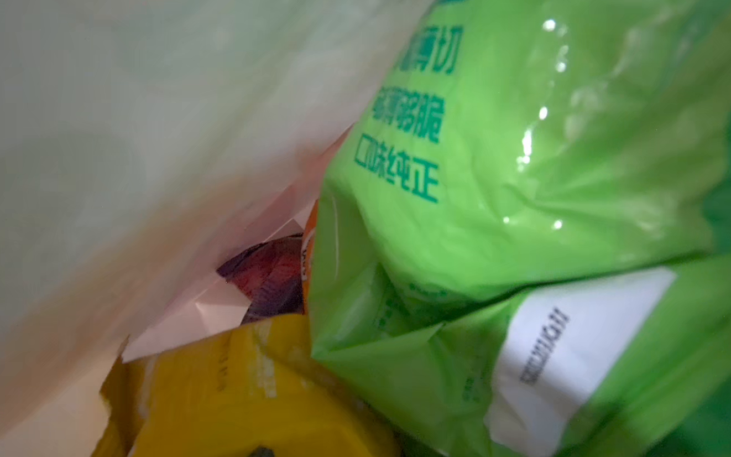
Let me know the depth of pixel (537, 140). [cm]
about 5.9 centimeters
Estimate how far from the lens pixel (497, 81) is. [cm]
about 6.2 centimeters
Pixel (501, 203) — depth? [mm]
about 64 millimeters
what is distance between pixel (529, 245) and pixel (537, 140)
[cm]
about 1.7 centimeters
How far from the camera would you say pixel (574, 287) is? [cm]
about 6.2 centimeters
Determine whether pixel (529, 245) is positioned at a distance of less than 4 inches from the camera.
yep
